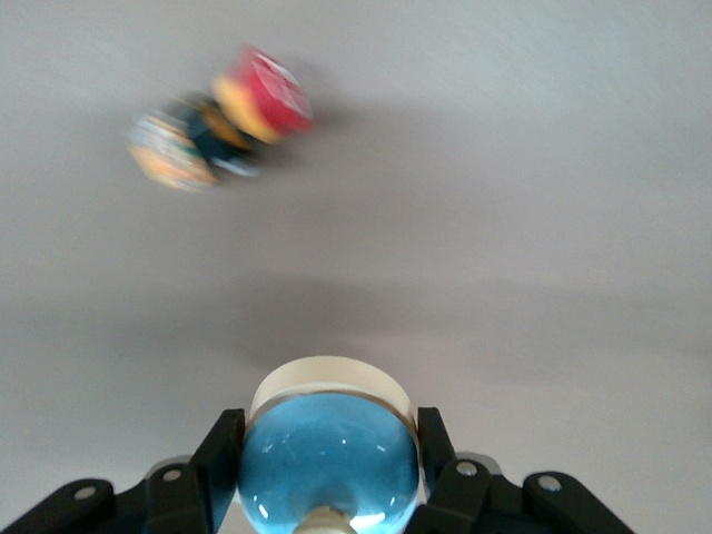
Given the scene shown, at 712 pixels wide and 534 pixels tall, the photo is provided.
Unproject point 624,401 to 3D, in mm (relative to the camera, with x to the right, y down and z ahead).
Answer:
(165, 82, 264)

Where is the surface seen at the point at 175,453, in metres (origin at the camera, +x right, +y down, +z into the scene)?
(-0.138, 0.139, 0.322)

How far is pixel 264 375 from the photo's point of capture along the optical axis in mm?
286

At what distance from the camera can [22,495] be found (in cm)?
35.7

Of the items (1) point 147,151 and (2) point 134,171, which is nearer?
(1) point 147,151

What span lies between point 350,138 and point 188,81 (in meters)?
0.089

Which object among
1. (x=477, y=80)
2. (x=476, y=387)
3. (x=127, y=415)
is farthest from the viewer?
(x=127, y=415)

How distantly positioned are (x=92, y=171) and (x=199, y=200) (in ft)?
0.211

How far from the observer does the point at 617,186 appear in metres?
0.218

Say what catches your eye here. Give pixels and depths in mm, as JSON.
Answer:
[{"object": "blue bell", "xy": [328, 456], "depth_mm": 116}]

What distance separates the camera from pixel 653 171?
214mm

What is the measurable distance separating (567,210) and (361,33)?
0.138 m

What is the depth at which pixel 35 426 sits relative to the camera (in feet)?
1.072

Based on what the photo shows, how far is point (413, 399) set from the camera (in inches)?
11.05

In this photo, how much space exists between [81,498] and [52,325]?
237mm

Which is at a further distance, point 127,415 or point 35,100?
point 127,415

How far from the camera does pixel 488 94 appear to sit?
209 mm

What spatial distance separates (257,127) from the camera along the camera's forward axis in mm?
201
